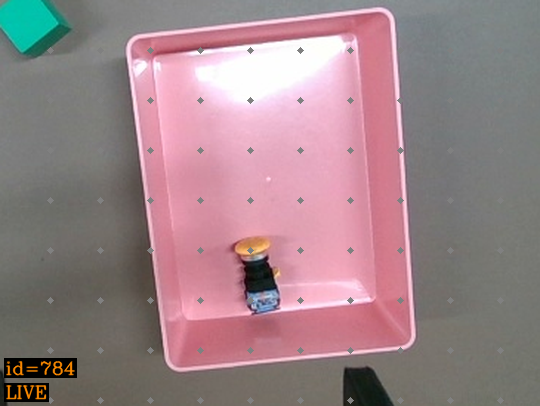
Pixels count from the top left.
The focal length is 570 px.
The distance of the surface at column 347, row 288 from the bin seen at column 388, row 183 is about 14.3 cm.
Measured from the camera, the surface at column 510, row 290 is 67.6 cm away.
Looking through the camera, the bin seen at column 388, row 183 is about 58.2 cm away.
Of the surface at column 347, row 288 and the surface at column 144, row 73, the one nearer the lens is the surface at column 144, row 73.
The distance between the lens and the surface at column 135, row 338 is 65.5 cm.
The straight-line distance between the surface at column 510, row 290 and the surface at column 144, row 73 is 46.9 cm.
